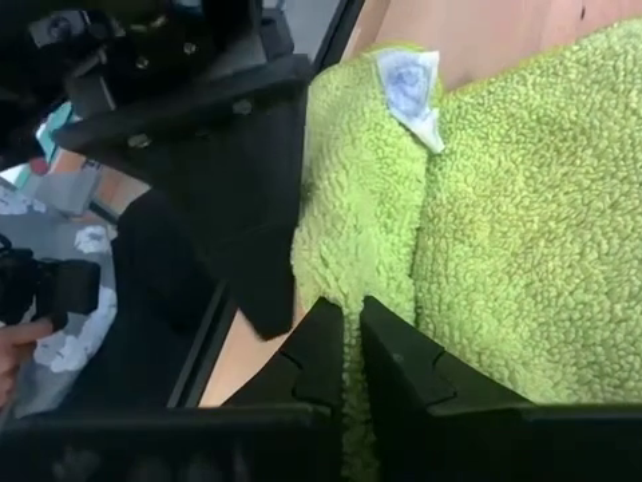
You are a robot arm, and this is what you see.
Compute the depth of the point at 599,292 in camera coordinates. 105 mm.
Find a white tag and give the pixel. 411,86
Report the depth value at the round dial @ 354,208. Not in this picture.
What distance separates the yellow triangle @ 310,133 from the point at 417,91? Yellow triangle not found.
